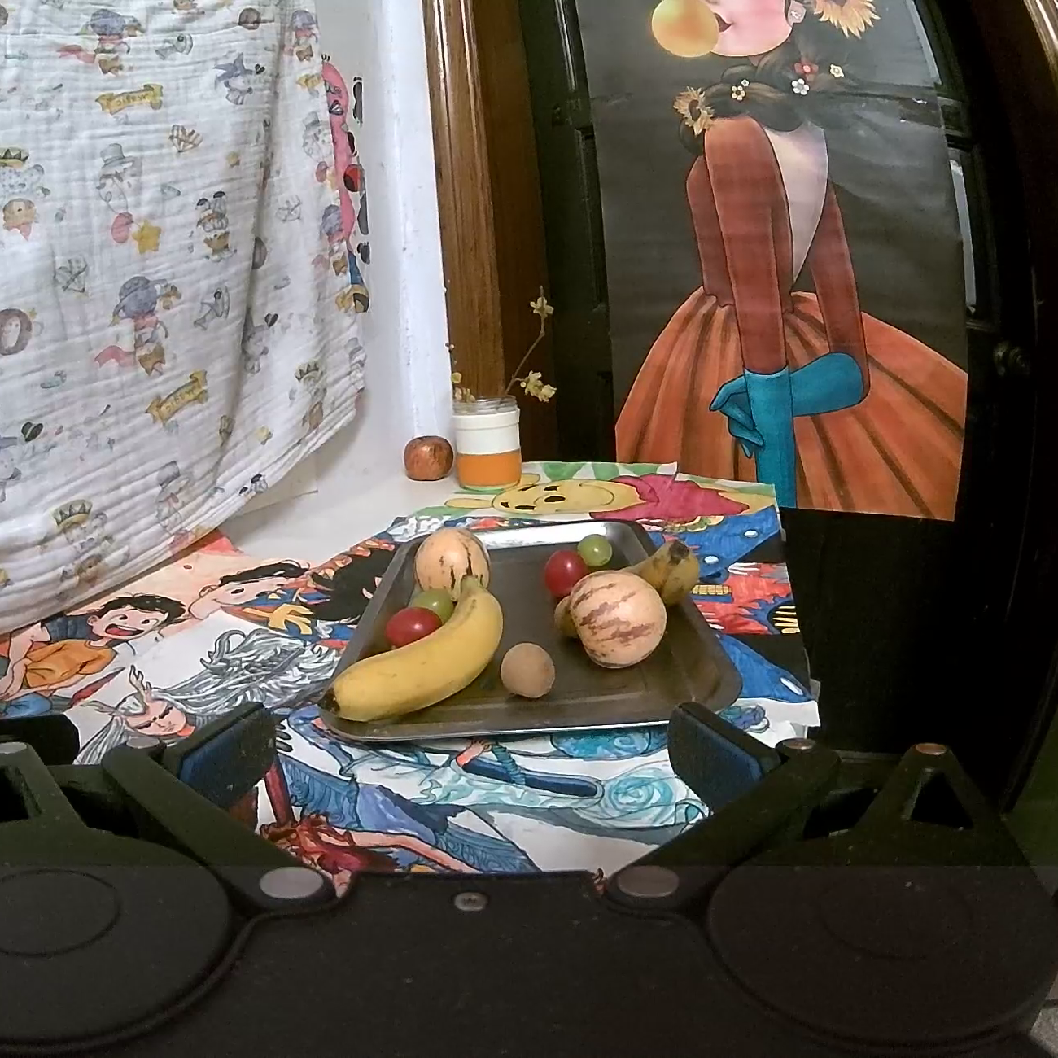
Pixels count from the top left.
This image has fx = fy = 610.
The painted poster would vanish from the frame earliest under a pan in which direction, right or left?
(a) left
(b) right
a

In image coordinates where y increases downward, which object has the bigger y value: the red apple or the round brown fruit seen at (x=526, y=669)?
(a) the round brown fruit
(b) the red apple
a

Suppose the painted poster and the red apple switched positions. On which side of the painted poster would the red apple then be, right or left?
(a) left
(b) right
b

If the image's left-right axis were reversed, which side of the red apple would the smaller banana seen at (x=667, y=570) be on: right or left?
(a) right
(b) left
b

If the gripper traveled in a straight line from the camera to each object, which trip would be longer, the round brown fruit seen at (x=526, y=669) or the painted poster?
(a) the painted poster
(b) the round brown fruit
a

